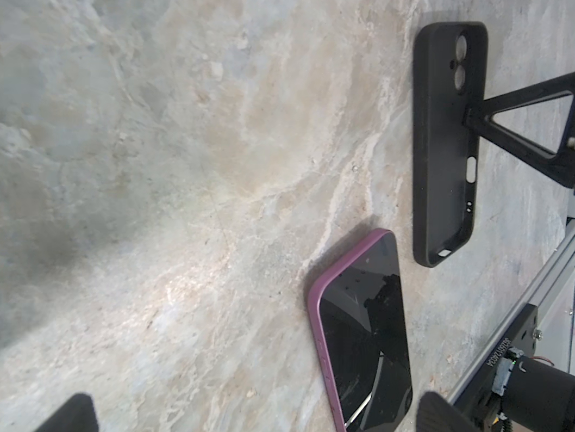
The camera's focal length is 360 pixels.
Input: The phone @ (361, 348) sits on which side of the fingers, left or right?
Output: Right.
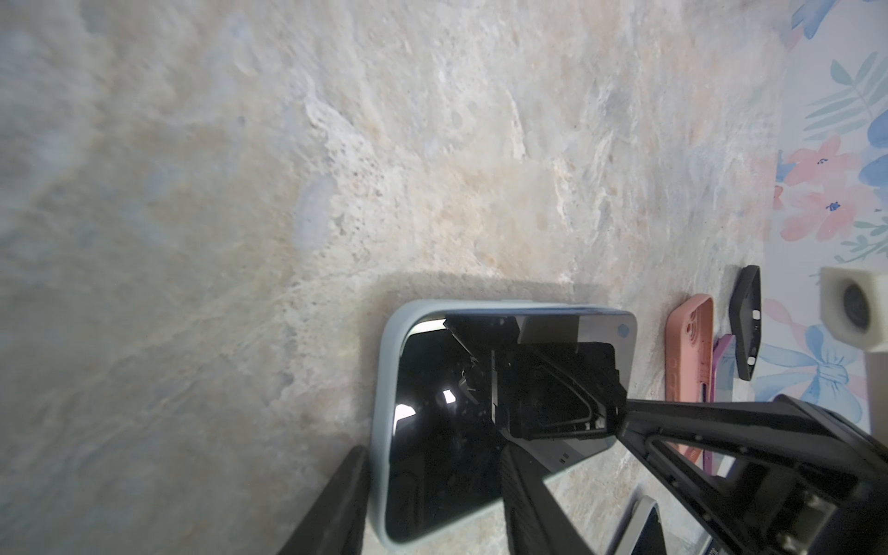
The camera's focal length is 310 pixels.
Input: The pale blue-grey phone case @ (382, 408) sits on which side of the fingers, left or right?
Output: Left.
